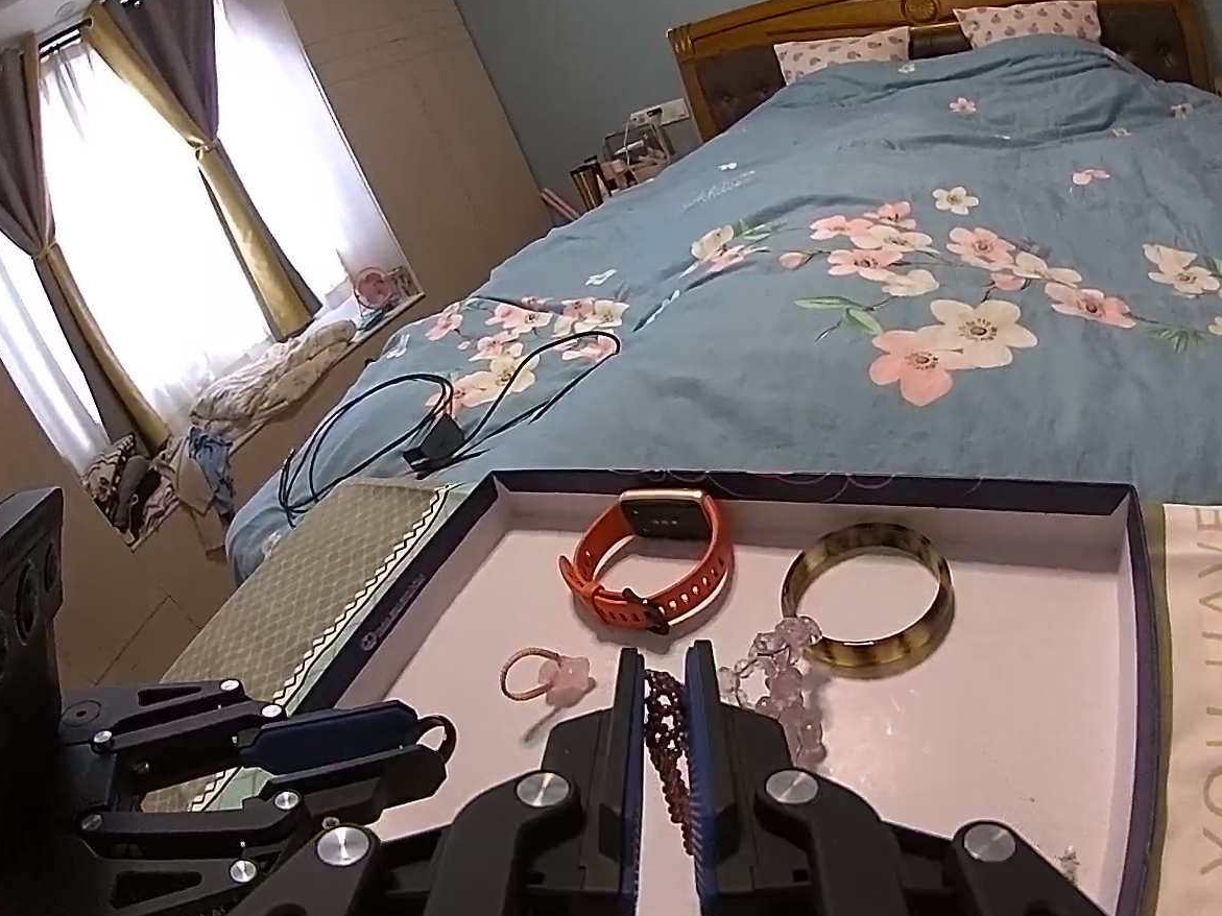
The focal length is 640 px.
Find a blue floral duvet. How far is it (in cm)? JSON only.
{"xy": [1029, 260], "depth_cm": 55.5}
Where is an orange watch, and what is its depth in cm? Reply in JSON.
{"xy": [657, 514], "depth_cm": 27.6}
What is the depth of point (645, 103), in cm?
217.5
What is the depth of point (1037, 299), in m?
0.46
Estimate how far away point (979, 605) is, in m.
0.20
